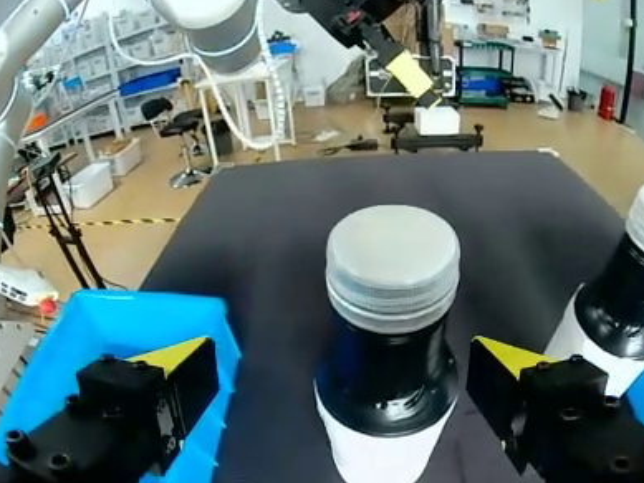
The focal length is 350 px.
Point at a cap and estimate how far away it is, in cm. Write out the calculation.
Pixel: (394, 252)
Opposite edges: (326, 269), (457, 269)
Apparent size = 457 − 326 = 131 px
Actual size ≈ 3.7 cm
Depth = focal length × actual size / apparent size = 350 × 3.7 / 131 = 9.9 cm
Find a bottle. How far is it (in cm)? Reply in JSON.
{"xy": [611, 326], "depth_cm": 13.1}
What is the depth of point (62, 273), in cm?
151.1
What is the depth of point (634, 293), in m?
0.120
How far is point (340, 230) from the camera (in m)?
0.106
